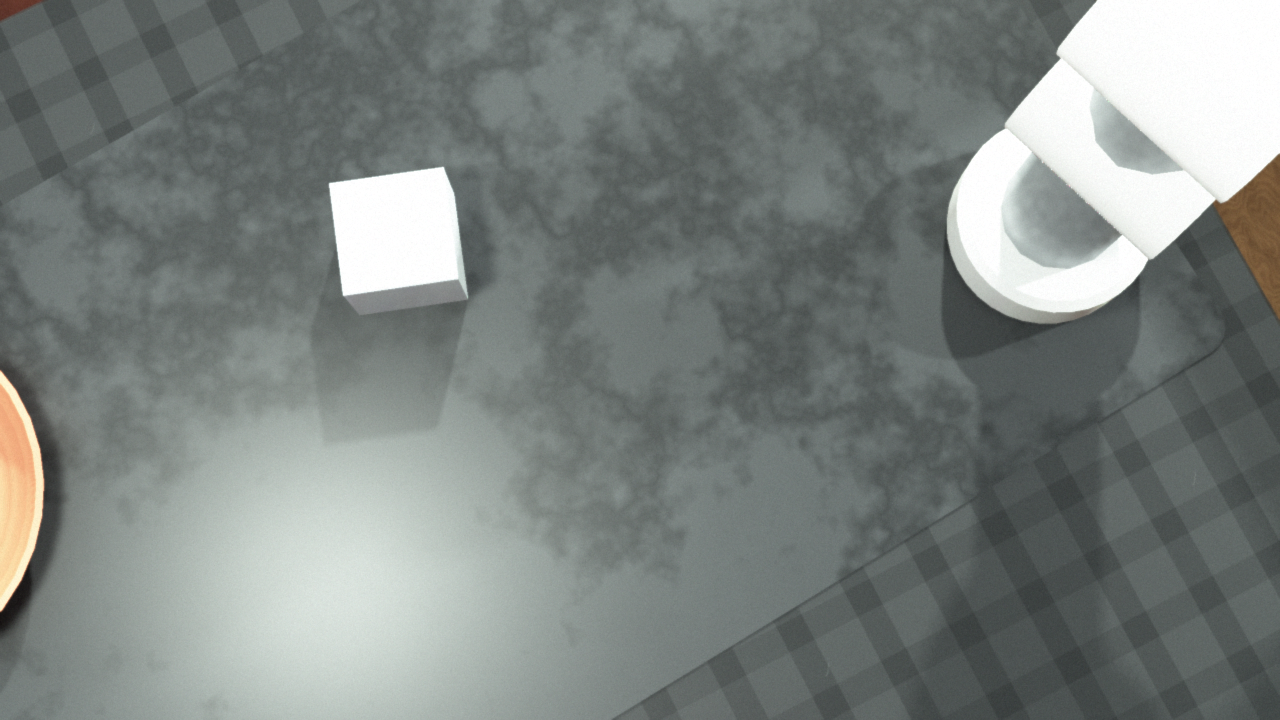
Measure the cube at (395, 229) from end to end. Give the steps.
True size: about 5.6 cm
Edges: (388, 175), (407, 307)
Size in pixels = sqrt((407 - 388)^2 + (307 - 175)^2) = 133 px
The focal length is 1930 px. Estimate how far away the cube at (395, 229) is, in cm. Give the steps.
Depth = focal length * true size / size in pixels = 1930 * 5.6 / 133 = 81.3 cm
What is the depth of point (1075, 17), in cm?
83.3
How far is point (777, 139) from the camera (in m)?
0.823
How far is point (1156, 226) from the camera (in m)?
0.635
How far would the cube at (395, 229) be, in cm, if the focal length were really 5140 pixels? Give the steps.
Depth = focal length * true size / size in pixels = 5140 * 5.6 / 133 = 216.4 cm
